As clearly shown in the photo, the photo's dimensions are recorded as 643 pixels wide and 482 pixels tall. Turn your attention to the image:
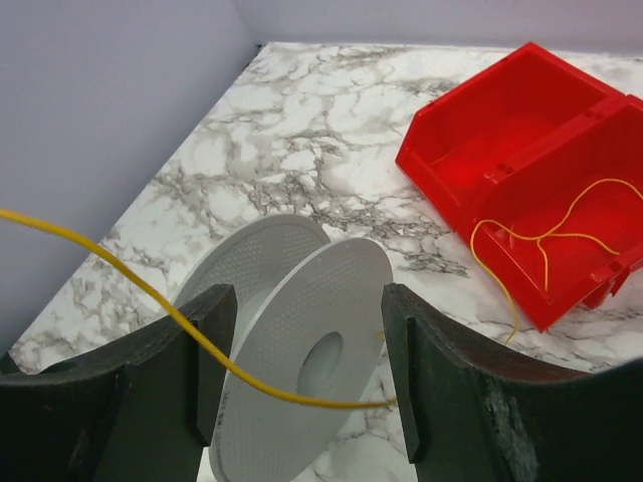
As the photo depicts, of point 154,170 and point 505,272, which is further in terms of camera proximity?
point 154,170

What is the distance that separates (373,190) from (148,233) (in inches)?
14.14

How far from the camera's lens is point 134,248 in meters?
0.606

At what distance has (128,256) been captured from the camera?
60.1 centimetres

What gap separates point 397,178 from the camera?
487 millimetres

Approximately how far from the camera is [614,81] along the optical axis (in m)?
0.445

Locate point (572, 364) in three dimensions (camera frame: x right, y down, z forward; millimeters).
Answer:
(204, 99, 320)

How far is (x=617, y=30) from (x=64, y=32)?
2.384ft

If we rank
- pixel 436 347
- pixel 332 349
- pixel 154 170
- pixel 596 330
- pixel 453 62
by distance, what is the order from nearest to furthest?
pixel 436 347 → pixel 332 349 → pixel 596 330 → pixel 453 62 → pixel 154 170

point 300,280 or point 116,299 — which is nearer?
point 300,280

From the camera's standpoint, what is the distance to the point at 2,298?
0.601 meters

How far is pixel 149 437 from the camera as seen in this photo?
79 mm

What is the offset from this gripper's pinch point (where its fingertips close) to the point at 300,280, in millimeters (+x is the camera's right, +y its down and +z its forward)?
(-8, 3, 84)

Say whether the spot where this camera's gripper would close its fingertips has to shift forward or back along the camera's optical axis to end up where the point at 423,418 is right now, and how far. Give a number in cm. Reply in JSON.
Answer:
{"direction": "back", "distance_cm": 5.2}

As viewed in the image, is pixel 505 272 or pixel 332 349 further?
pixel 505 272

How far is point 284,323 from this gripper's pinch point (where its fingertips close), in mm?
90

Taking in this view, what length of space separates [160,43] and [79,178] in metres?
0.267

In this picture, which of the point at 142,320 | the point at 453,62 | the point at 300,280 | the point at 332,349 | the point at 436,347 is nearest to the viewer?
the point at 436,347

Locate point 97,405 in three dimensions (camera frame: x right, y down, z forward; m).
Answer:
(-0.035, 0.025, 0.061)

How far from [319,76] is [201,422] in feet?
2.098

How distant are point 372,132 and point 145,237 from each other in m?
0.378

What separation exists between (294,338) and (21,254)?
57.5cm

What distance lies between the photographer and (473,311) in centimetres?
37.1

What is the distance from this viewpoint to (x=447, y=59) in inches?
22.23

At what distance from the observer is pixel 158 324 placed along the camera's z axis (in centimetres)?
10.1

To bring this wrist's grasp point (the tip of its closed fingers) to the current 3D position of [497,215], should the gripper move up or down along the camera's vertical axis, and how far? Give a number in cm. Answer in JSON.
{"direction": "up", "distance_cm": 4.6}

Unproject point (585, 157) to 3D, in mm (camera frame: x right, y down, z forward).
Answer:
(243, -80, 363)
